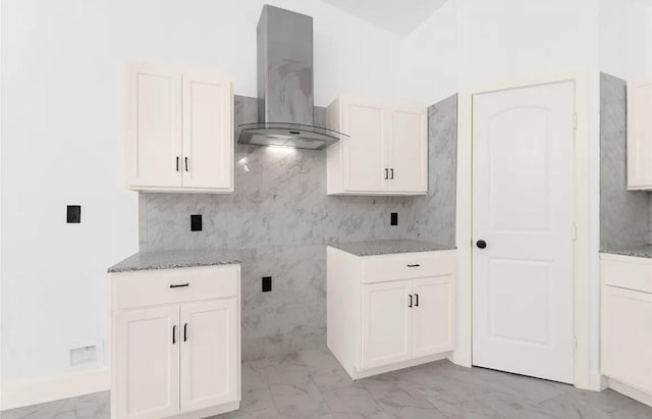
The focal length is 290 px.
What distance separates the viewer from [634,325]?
1.87m

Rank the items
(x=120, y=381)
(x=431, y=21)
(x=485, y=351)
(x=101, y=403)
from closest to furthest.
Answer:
(x=120, y=381)
(x=101, y=403)
(x=485, y=351)
(x=431, y=21)

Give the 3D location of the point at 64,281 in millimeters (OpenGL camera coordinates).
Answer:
(-1766, -489, -1993)

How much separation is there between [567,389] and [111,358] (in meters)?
2.85

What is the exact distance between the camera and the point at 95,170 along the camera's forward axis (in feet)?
6.70

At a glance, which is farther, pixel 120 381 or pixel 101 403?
pixel 101 403

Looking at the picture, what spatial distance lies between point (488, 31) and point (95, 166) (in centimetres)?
310

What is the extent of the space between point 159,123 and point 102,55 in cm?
75

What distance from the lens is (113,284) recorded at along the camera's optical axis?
5.10 feet

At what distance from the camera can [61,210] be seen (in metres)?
1.98

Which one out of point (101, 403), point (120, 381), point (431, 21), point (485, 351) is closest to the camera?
point (120, 381)

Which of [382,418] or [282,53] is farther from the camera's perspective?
[282,53]

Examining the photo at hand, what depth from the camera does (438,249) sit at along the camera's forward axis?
7.72 ft

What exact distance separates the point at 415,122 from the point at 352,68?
0.84 meters

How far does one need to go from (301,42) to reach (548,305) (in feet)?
8.81

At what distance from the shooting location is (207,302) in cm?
172

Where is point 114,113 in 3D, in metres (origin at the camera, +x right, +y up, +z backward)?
(-1.49, 0.68, -2.08)

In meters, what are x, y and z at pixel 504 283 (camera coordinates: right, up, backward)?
(1.37, -0.57, -2.26)

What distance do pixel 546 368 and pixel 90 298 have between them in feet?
10.7

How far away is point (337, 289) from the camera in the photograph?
2.48 meters

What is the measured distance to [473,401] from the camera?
191 cm

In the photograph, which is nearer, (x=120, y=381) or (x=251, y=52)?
(x=120, y=381)

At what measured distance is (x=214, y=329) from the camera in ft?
5.69
